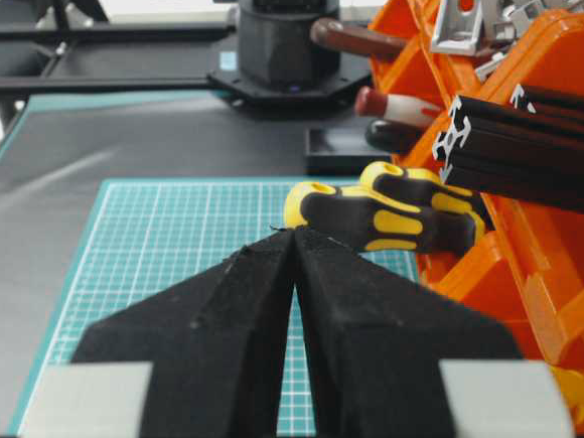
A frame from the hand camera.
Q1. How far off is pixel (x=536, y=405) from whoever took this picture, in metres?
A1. roughly 0.066 metres

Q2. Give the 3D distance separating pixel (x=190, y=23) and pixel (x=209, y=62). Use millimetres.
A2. roughly 133 millimetres

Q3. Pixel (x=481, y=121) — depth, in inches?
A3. roughly 6.8 inches

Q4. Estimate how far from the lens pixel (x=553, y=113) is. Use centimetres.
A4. roughly 19.0 centimetres

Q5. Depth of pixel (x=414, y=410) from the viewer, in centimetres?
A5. roughly 6.6 centimetres

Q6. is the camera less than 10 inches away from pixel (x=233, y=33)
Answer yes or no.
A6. no

